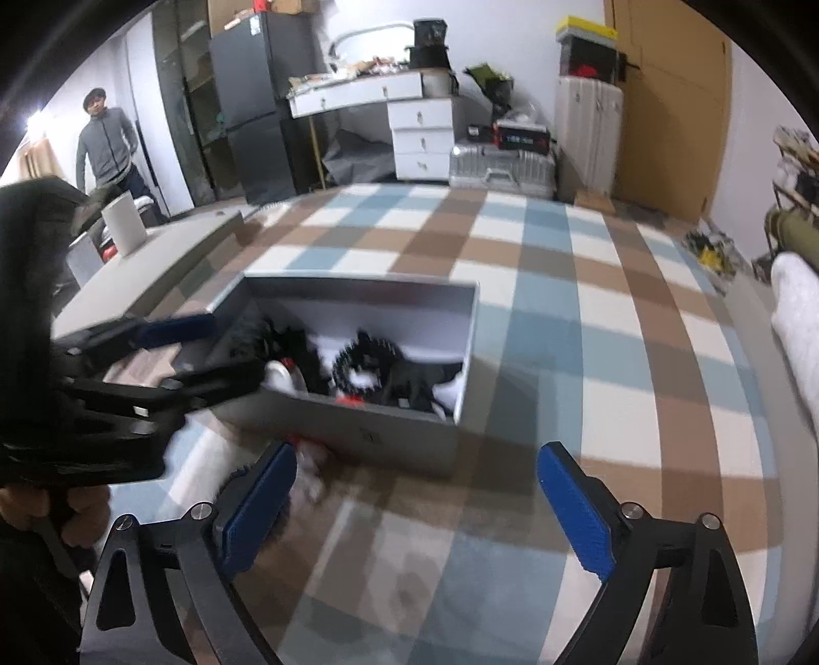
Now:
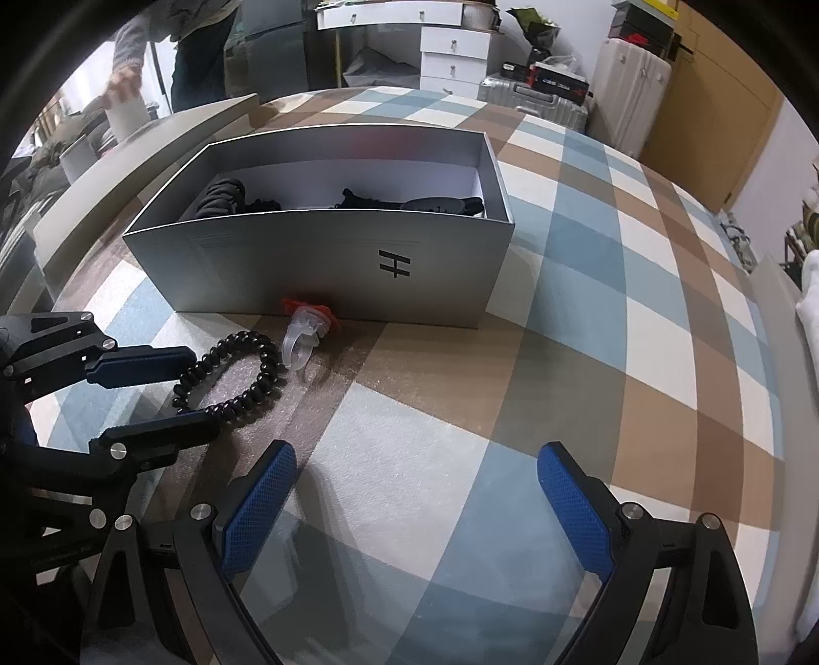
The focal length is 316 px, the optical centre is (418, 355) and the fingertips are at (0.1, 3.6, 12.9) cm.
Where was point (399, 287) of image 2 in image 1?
[376, 448]
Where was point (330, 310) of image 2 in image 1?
[324, 444]
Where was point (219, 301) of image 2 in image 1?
[246, 421]
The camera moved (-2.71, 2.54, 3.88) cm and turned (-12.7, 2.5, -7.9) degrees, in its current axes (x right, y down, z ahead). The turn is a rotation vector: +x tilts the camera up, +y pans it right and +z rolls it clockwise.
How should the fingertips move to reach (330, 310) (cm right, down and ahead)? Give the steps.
Same point in image 1: (324, 444)
Lens distortion: too large to triangulate
Depth by eye ≈ 14.6 cm
Right of the camera = (x - centre x) · depth / focal length = (330 - 418) · 14.6 / 316 = -4.1 cm
Down from the camera = (y - centre y) · depth / focal length = (310 - 355) · 14.6 / 316 = -2.1 cm
From the fingertips = (right, down, depth) - fingertips = (-4.1, -2.1, 14.6) - (0.1, 3.6, 12.9) = (-4.2, -5.7, 1.7) cm
Between the fingers? no
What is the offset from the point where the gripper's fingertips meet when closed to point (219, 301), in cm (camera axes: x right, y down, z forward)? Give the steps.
Same point in image 1: (246, 421)
Lens distortion: too large to triangulate
Depth by eye ≈ 14.2 cm
Right of the camera ≈ -10.6 cm
Down from the camera ≈ -2.9 cm
From the fingertips = (right, down, depth) - fingertips = (-10.6, -2.9, 14.2) - (0.1, 3.6, 12.9) = (-10.7, -6.5, 1.3) cm
Between the fingers? no
